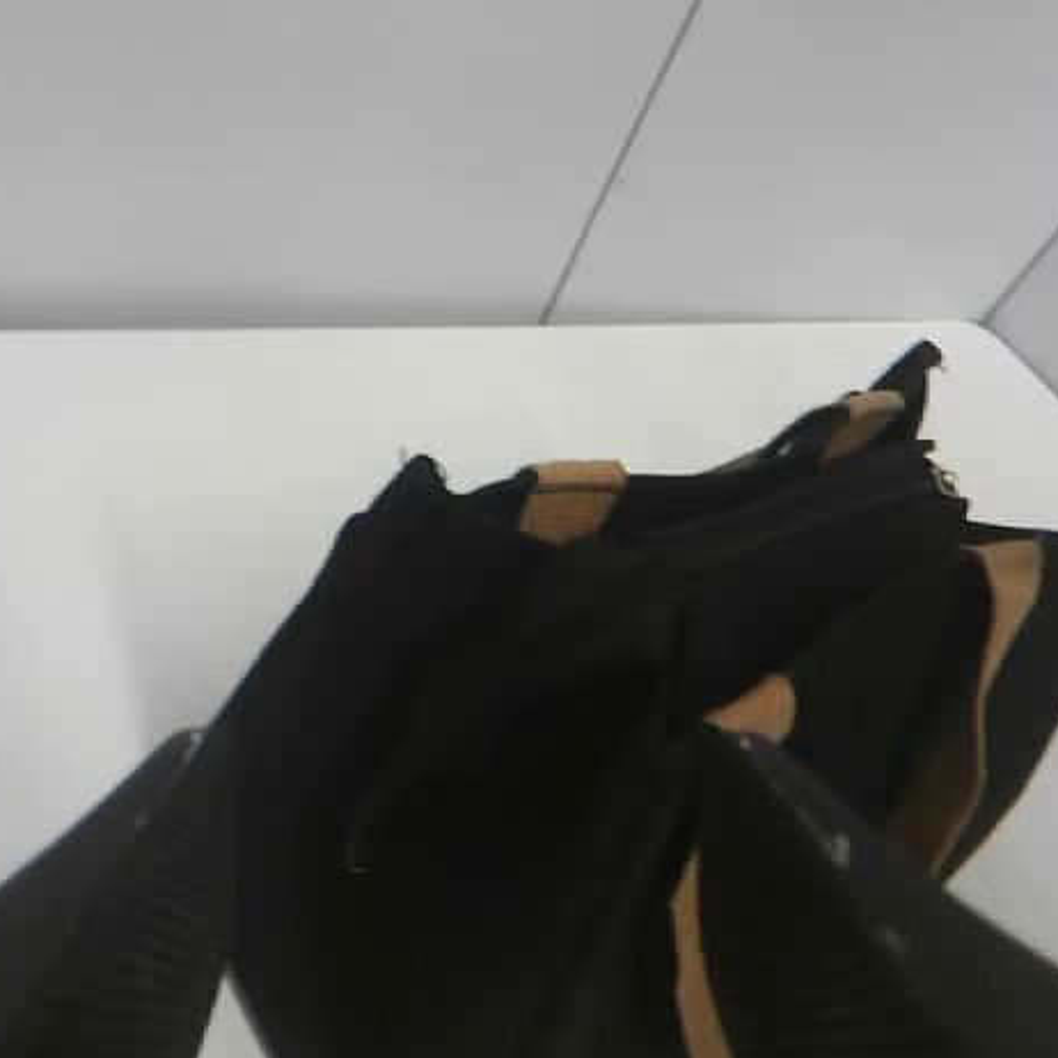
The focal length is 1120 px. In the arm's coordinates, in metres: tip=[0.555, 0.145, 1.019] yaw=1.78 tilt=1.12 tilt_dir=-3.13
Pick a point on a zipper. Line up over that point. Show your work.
Zipper: at (814, 502)
Spot straight below the gripper: below the picture
Offset right in the picture ≈ 0.114 m
Offset up in the picture ≈ 0.130 m
Picture right, in the arm's axes = (cos(yaw), sin(yaw)) = (cos(1.78), sin(1.78)) = (-0.208, 0.978)
Picture up, in the arm's axes = (-sin(yaw), cos(yaw)) = (-0.978, -0.208)
Move = offset right × picture right + offset up × picture up = 0.114 × (-0.208, 0.978) + 0.130 × (-0.978, -0.208) = (-0.151, 0.084) m
New position = tip + move = (0.555, 0.145) + (-0.151, 0.084) = (0.404, 0.229) m
Distance to move = √((-0.151)² + 0.084²) = 0.173 m
Lined up to begin with (within 0.02 m)? 0.173 ≥ 0.02, so no
